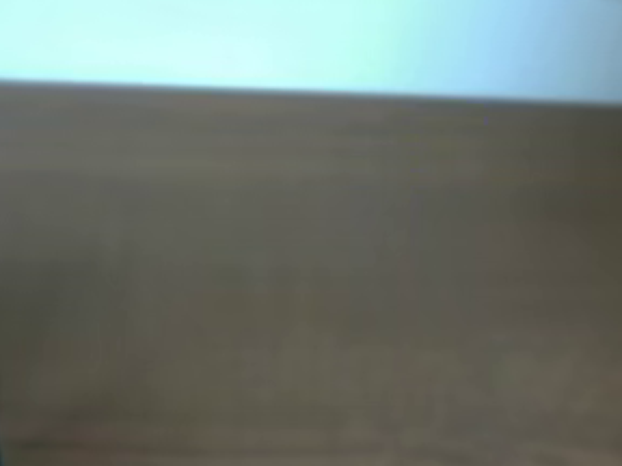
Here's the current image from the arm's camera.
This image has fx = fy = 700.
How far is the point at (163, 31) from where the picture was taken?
About 67.2 cm.
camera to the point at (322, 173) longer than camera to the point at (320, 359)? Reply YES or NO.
YES.
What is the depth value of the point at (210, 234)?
About 54.4 cm.
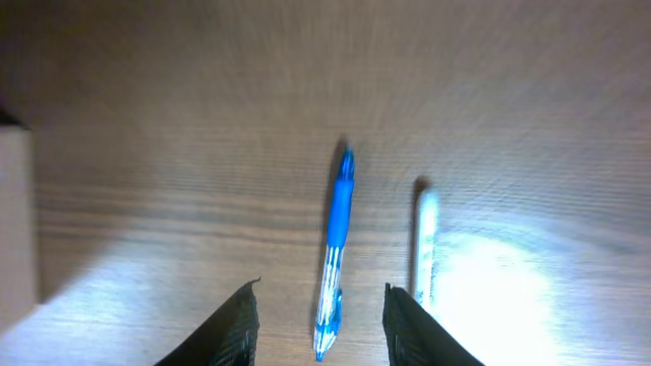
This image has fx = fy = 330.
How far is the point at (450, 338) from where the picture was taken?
About 6.4 cm.
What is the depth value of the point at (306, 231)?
About 20.4 cm.
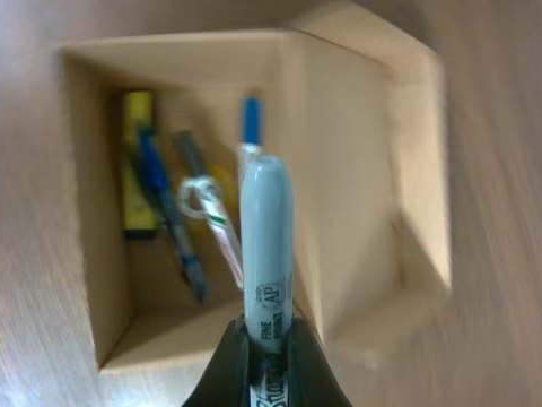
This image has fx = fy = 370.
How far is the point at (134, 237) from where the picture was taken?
About 29.5 cm.
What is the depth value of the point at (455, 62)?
About 34.1 cm.
